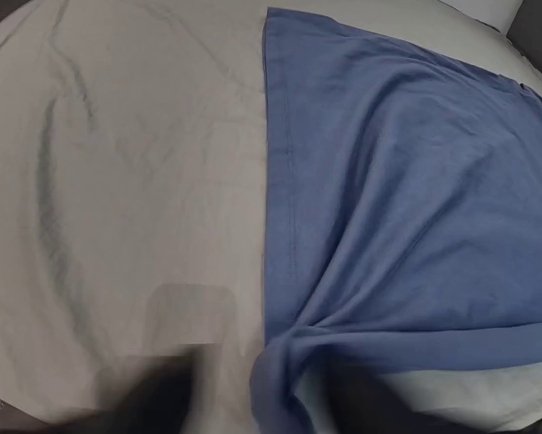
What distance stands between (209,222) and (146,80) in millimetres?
186

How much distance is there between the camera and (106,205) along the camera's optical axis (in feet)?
0.584

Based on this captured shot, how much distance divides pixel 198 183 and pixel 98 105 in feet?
0.484

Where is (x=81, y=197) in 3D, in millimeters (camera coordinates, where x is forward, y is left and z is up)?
(177, 141, 15)

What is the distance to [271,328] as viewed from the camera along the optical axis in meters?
0.152

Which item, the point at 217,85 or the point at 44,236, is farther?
the point at 217,85

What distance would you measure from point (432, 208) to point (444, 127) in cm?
15.1

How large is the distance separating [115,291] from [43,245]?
71 mm

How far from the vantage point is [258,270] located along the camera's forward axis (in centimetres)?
17.4

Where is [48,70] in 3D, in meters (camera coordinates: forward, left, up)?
(0.257, 0.291, 0.199)

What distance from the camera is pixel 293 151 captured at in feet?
0.738

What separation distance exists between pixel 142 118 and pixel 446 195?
0.278m

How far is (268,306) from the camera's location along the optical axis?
0.158 metres

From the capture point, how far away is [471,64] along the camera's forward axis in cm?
41.8

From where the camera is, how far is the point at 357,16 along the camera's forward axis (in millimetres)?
446

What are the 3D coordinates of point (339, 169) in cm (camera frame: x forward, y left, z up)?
(21.9, -5.5, 3.8)

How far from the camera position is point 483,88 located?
1.288ft

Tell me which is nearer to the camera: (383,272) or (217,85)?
(383,272)

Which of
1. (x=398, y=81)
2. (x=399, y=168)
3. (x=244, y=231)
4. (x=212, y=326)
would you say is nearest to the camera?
(x=212, y=326)

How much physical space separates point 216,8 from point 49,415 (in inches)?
21.66

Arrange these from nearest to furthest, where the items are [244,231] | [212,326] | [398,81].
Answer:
1. [212,326]
2. [244,231]
3. [398,81]

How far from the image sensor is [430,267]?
185 millimetres

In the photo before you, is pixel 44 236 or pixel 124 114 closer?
pixel 44 236
